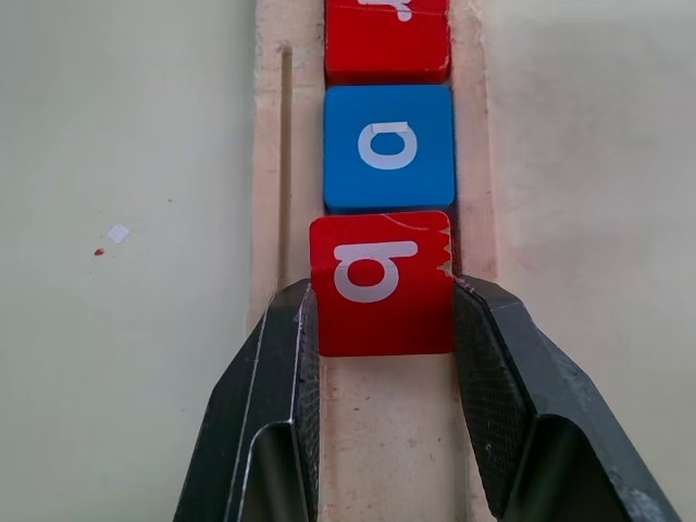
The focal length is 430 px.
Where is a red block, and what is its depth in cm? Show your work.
Location: (381, 265)
Edge pixels: (378, 214), (384, 354)
Size in the image = sqrt((384 - 378)^2 + (354 - 214)^2) = 140 px
True size: about 3.1 cm
Depth = focal length * true size / size in the image = 430 * 3.1 / 140 = 9.5 cm
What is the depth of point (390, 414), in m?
0.096
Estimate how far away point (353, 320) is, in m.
0.094
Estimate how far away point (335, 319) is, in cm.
9.4
